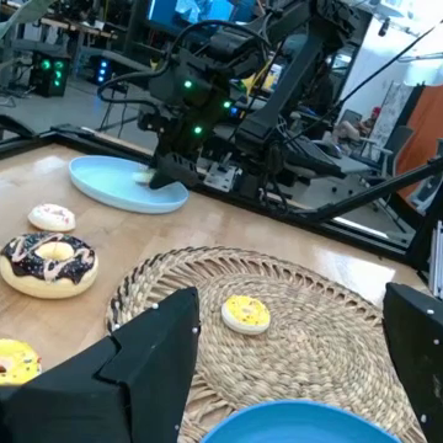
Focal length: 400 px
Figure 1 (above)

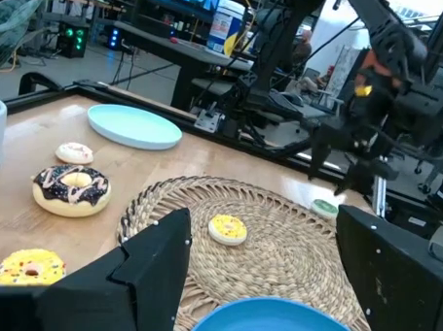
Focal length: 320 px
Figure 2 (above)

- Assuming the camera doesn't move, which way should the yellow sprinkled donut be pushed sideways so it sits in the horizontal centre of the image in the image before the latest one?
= right
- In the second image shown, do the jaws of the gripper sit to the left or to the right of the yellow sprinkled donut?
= right
